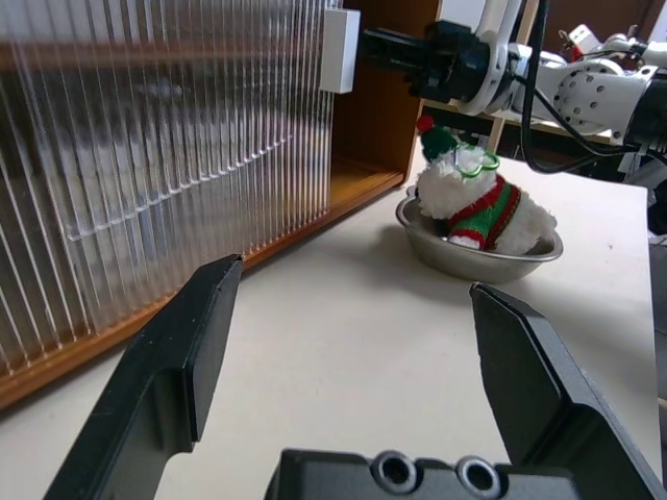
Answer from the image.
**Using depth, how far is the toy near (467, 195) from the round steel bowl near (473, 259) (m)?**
0.06 m or so.

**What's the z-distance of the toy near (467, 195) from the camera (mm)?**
Roughly 345 mm from the viewpoint.

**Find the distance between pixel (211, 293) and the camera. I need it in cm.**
About 8 cm from the camera.

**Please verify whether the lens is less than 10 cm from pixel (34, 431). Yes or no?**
no

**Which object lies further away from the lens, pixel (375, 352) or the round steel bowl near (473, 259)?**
The farther one is the round steel bowl near (473, 259).

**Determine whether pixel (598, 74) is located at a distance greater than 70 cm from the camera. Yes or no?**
no

